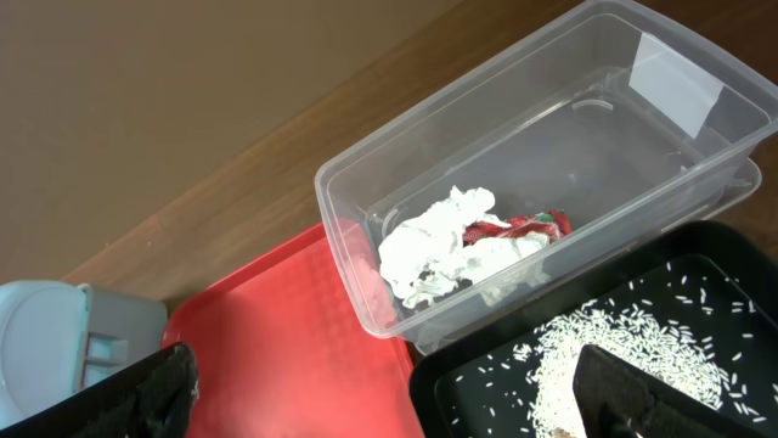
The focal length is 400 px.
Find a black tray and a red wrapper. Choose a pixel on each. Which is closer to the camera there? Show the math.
Black tray: at (709, 253), depth ≈ 30.6 cm
Red wrapper: at (550, 223), depth ≈ 34.7 cm
Depths: 30.6 < 34.7
Closer to the camera: black tray
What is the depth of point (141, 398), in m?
0.07
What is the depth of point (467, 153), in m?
0.44
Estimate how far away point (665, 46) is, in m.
0.31
